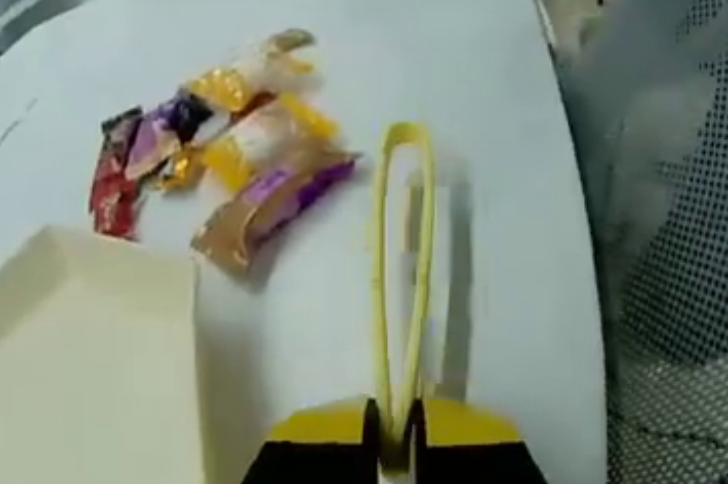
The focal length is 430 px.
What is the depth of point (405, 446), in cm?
10.5
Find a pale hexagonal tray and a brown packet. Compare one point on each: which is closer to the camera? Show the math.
Pale hexagonal tray: pixel (60, 450), depth ≈ 12.9 cm
Brown packet: pixel (298, 179), depth ≈ 20.0 cm
Depths: 12.9 < 20.0
Closer: pale hexagonal tray
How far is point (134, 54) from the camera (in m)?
0.41
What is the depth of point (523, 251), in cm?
17.6
